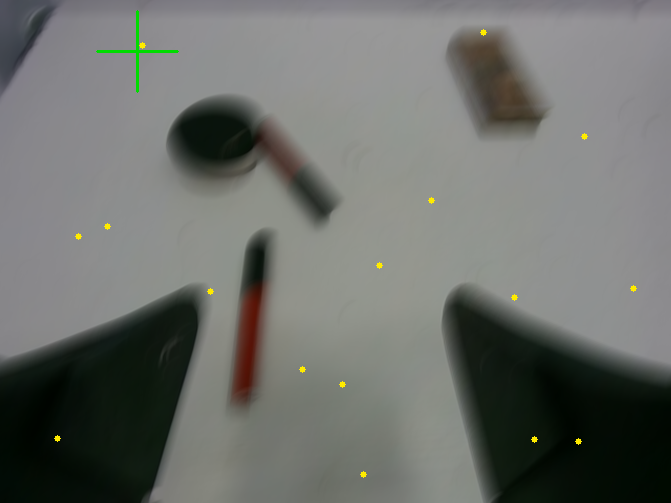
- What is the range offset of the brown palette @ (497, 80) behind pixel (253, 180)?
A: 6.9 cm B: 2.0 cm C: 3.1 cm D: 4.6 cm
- A
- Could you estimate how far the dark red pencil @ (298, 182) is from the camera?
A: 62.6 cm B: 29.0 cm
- B
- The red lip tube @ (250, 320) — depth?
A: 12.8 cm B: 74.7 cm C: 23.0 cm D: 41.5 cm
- C
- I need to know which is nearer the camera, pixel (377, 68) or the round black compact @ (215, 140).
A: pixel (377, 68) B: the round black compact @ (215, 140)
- B
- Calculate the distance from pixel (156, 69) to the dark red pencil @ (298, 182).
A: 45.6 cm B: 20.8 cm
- B
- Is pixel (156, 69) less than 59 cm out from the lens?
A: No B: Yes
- B
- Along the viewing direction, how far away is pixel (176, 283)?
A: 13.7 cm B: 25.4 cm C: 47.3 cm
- B
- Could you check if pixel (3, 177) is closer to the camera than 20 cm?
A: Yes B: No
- B
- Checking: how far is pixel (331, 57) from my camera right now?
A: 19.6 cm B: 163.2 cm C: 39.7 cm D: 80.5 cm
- C
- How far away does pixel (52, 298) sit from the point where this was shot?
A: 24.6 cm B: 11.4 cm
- A
